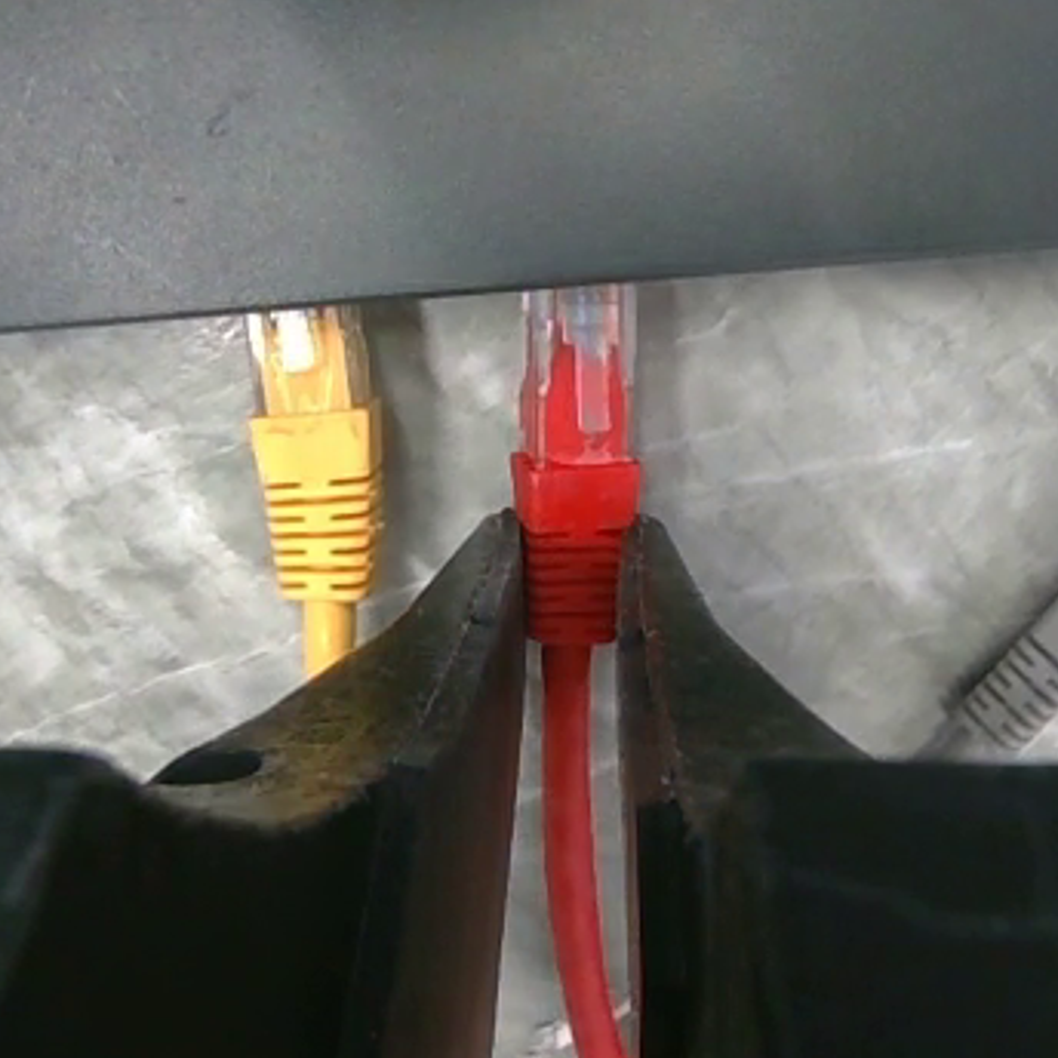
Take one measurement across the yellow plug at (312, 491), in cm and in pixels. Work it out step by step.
Real span ~ 1.3 cm
Opposite edges: (267, 493), (381, 489)
Span in the image = sqrt((381 - 267)**2 + (493 - 489)**2) = 114 px
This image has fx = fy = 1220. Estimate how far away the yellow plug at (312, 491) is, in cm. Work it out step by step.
Depth = focal length * real span / span in the image = 1220 * 1.3 / 114 = 13.9 cm
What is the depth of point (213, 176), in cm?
11.9
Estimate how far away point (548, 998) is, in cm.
16.4
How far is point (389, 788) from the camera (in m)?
0.069
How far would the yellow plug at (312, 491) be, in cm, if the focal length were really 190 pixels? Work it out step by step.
Depth = focal length * real span / span in the image = 190 * 1.3 / 114 = 2.2 cm
